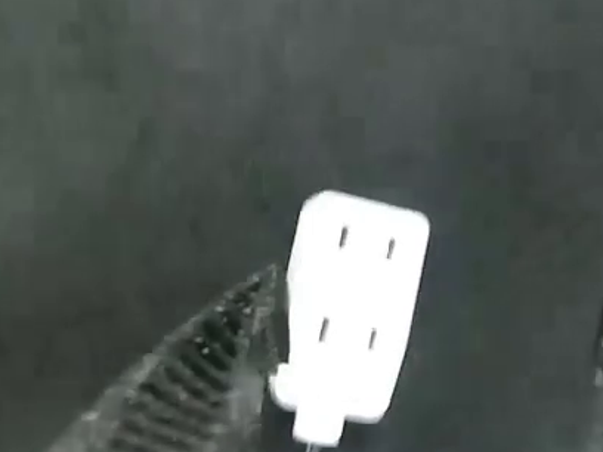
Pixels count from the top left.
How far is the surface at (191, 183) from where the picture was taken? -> roughly 17.8cm
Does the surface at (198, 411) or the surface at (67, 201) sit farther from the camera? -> the surface at (67, 201)
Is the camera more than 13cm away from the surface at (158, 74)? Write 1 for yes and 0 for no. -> 1
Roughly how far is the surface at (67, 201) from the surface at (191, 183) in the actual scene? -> roughly 3.1cm
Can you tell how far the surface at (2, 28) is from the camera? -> roughly 18.1cm
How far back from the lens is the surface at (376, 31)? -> roughly 18.2cm
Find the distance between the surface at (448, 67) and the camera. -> roughly 18.2cm
